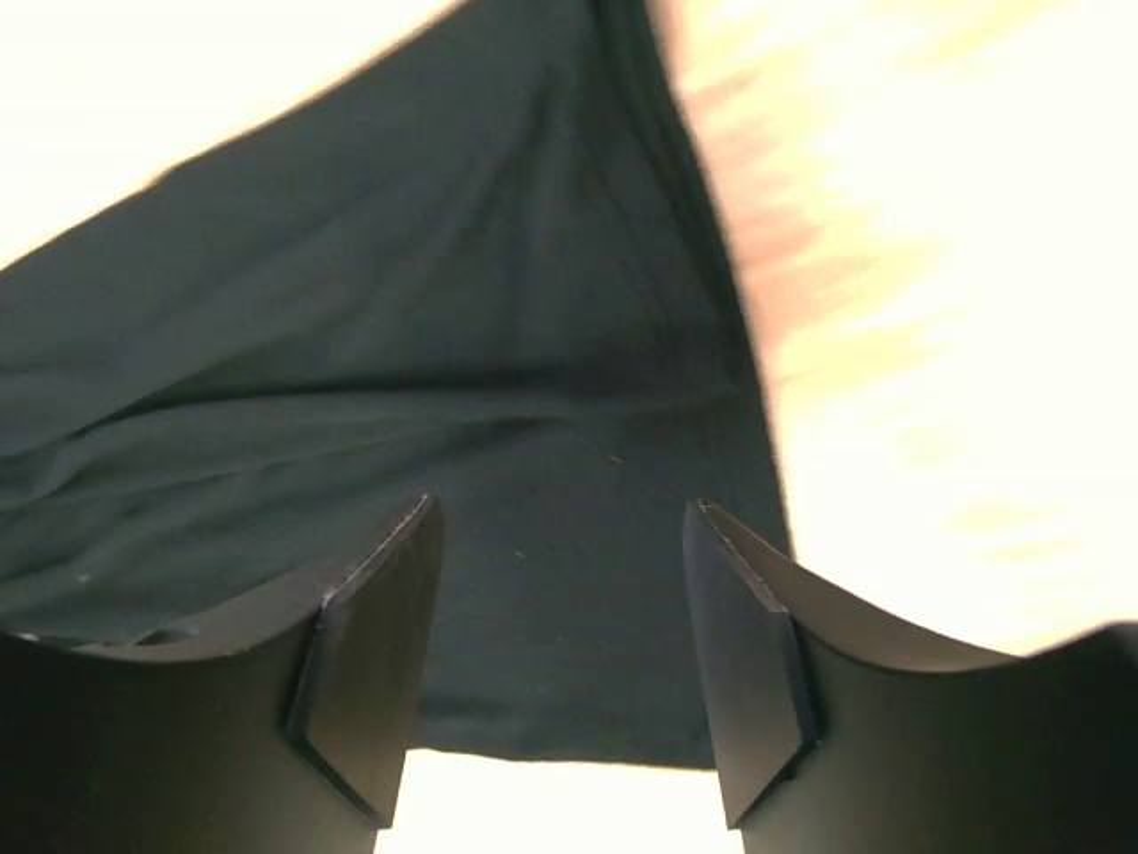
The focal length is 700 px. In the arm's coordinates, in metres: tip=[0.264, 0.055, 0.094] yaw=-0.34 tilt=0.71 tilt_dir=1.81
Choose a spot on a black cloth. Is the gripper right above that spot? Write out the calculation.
Black cloth: pixel (445, 283)
Spot straight below the gripper: (670, 417)
Offset right in the picture ≈ -0.078 m
Offset up in the picture ≈ 0.037 m
Picture right, in the arm's axes = (cos(yaw), sin(yaw)) = (cos(-0.34), sin(-0.34)) = (0.943, -0.333)
Picture up, in the arm's axes = (-sin(yaw), cos(yaw)) = (0.333, 0.943)
Move = offset right * picture right + offset up * picture up = -0.078 * (0.943, -0.333) + 0.037 * (0.333, 0.943) = (-0.061, 0.061) m
Target = tip + move = (0.264, 0.055) + (-0.061, 0.061) = (0.203, 0.116) m
Length of the move = sqrt((-0.061)^2 + 0.061^2) = 0.086 m
Lined up (within 0.02 m)? 0.086 >= 0.02, so no
